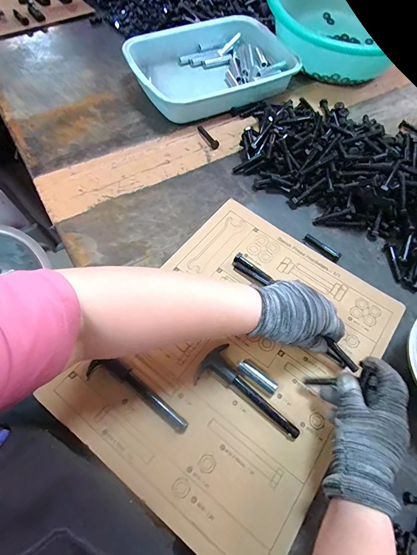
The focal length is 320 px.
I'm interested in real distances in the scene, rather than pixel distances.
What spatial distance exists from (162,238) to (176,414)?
0.823ft

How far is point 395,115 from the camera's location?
0.66m

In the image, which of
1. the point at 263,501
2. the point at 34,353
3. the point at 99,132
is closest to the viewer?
the point at 34,353

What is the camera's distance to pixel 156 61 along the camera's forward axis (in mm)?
697

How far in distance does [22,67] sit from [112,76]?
21.6 cm

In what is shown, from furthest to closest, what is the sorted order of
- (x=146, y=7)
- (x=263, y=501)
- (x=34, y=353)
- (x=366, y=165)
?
(x=146, y=7), (x=366, y=165), (x=263, y=501), (x=34, y=353)

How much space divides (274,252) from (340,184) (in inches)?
6.37

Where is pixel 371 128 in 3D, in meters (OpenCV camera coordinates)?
(0.260, -0.239, 0.516)

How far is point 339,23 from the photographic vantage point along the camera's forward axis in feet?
2.69

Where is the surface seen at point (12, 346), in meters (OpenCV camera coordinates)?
(-0.119, 0.042, 0.197)

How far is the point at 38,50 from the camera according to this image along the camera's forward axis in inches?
29.49

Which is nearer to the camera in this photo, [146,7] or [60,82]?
[60,82]

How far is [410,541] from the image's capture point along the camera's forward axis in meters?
0.32

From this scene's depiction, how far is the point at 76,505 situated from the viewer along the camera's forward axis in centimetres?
19.9

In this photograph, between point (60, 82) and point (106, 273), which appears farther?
point (60, 82)

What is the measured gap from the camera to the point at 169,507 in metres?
0.32

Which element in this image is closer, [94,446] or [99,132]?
[94,446]

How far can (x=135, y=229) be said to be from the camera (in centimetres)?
49.7

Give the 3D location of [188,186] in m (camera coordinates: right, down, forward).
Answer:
(-0.034, -0.154, 0.543)

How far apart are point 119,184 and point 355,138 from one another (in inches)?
15.60

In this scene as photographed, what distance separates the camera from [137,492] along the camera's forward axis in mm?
324

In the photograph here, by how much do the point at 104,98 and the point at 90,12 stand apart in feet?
1.23

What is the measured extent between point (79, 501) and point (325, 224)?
1.546 ft
